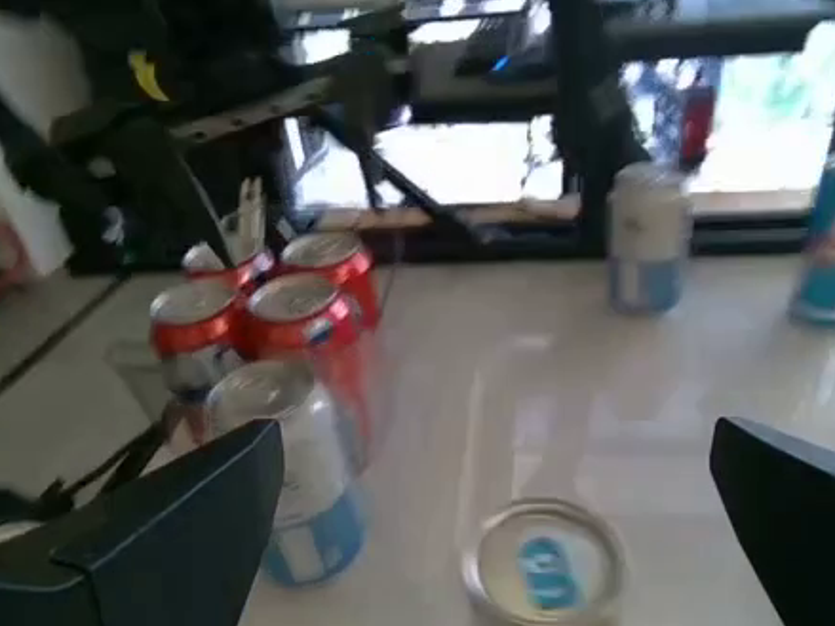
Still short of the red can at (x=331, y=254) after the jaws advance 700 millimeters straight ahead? No
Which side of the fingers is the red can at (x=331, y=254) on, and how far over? 9.2 centimeters to the left
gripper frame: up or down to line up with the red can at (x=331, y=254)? Down
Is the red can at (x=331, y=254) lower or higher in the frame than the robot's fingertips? Higher
